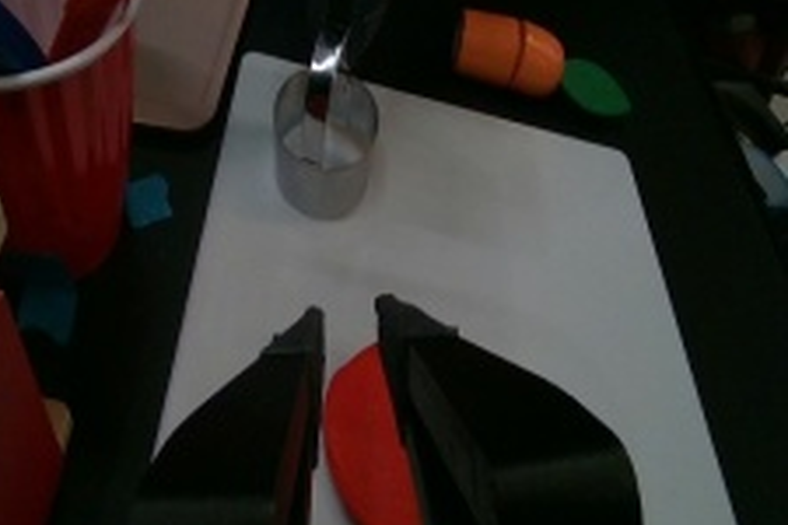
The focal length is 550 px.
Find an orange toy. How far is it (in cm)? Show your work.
Pixel: (513, 47)
Edge pixels: (455, 40), (560, 66)
Apparent size = √((560 - 455)² + (66 - 40)²) = 108 px
Real size ≈ 7.3 cm
Depth = focal length · real size / apparent size = 550 · 7.3 / 108 = 37.2 cm
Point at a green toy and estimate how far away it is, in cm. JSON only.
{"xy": [600, 89], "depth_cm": 39.1}
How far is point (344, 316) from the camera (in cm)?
27.1
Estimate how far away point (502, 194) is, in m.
0.333
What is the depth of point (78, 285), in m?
0.253
